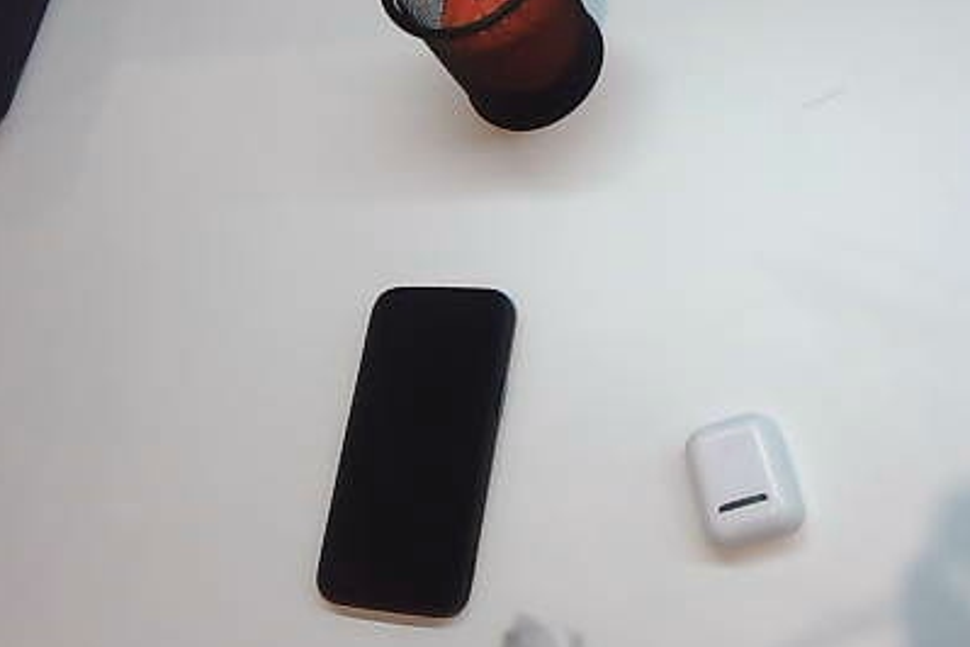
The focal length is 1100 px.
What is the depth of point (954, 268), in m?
0.50
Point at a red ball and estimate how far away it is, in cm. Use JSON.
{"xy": [492, 3], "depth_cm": 55.7}
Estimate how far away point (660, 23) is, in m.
0.61
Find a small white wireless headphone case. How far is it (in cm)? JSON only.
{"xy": [745, 475], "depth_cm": 47.8}
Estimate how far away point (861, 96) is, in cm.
55.0
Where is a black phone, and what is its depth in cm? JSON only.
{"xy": [419, 448], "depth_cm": 55.0}
